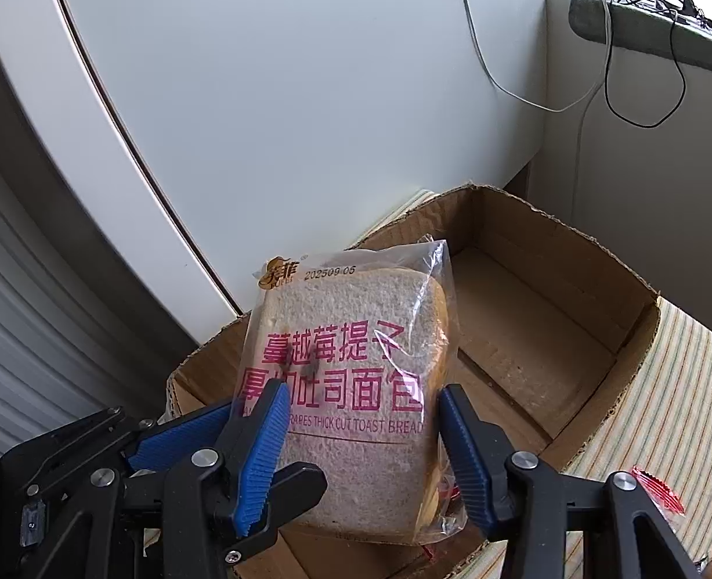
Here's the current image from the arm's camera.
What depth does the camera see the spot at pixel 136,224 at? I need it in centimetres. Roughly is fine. 18 cm.
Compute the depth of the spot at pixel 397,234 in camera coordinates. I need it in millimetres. Roughly 240 mm.
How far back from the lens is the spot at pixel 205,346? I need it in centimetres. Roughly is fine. It's about 20 cm away.
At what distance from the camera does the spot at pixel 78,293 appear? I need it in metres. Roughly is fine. I'd estimate 0.27 m.
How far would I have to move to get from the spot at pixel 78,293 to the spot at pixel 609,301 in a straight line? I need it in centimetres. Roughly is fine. I get 44 cm.
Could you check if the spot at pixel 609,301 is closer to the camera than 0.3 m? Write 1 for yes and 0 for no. 1
